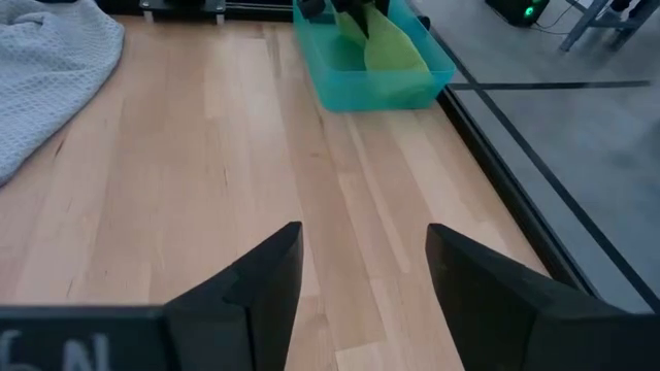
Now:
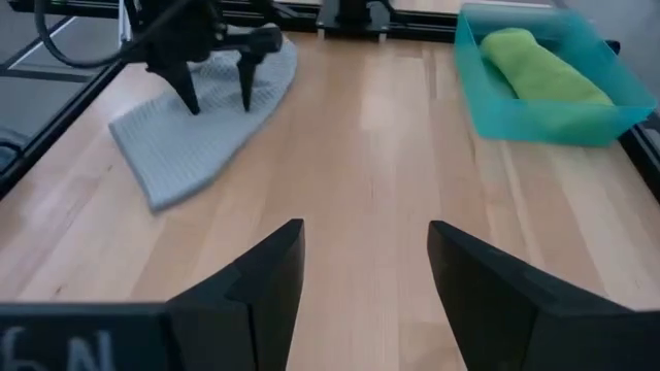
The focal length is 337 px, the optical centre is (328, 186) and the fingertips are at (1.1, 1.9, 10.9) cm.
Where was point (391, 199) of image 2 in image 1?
[246, 184]
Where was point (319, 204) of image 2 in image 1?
[167, 197]
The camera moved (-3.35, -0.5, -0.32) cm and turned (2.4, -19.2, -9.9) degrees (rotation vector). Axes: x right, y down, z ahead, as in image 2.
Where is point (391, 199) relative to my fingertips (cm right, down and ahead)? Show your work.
Match in image 1: (246, 184)
Lens distortion: small
Without the rotation = (246, 184) rotated by (-2.4, 19.2, 9.9) degrees = (360, 194)
Shift in x = 360 − 391 = -31 px
Pixels from centre = 360 − 328 = 32 px
Depth = (focal length × move right − pixels from centre × move ahead) / shift = (337 × (-3.35) − 32 × (-0.32)) / (-31) = (-1128.95 − (-10.24)) / (-31) = -1118.71 / (-31) = 36.1 cm
Right of the camera = (x − centre x) × depth / focal length = (391 − 328) × 36.1 / 337 = 6.7 cm
Down from the camera = (y − centre y) × depth / focal length = (199 − 186) × 36.1 / 337 = 1.4 cm
Offset = (right, down, depth) − fingertips = (6.7, 1.4, 36.1) − (1.1, 1.9, 10.9) = (5.6, -0.5, 25.2) cm
Would closing now pinch that exact spot? no
